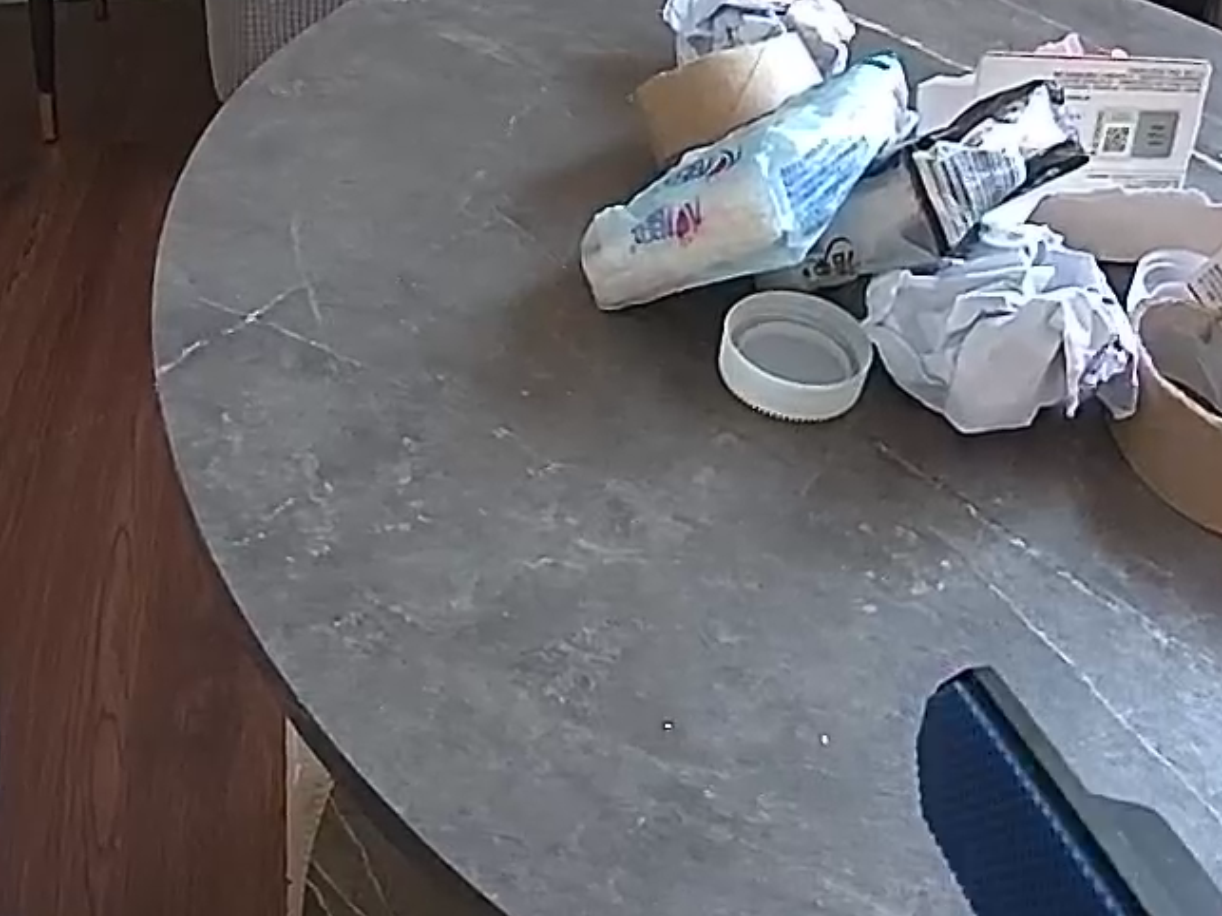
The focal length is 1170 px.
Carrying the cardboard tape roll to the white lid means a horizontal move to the left in the frame.
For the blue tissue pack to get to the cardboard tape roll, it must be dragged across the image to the right.
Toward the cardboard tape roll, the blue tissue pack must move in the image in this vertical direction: down.
